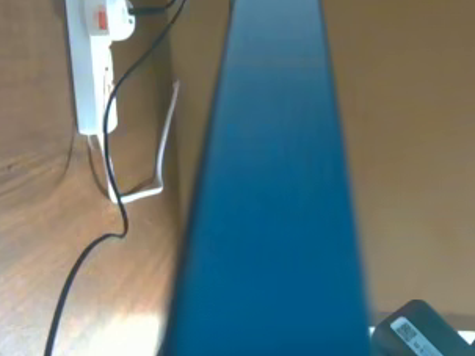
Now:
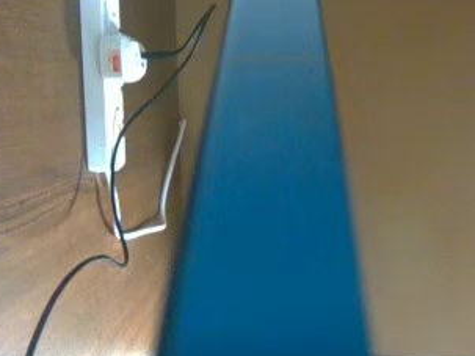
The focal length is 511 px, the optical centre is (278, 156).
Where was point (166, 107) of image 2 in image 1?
[158, 66]
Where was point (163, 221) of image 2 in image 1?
[160, 185]
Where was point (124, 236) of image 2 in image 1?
[121, 200]
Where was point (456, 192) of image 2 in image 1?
[456, 148]
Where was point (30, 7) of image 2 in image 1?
out of view
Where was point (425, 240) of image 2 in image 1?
[425, 197]
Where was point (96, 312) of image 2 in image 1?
[94, 276]
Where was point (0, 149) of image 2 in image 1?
out of view
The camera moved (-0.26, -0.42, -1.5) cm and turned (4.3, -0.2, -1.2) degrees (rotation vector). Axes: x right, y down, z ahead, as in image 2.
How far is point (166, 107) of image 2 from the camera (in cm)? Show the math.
Match in image 1: (158, 66)
Lens distortion: small
With the camera's turn undone = (158, 66) rotated by (-4.3, 0.2, 1.2) degrees = (163, 103)
Disparity in y = 103 - 107 = -4 px, too small to triangulate
Estimated depth ≈ 88.1 cm
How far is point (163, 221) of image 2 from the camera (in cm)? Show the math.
Match in image 1: (160, 185)
Lens distortion: small
With the camera's turn undone = (160, 185) rotated by (-4.3, 0.2, 1.2) degrees = (160, 221)
Disparity in x = 160 - 163 = -3 px, too small to triangulate
Estimated depth ≈ 84.9 cm
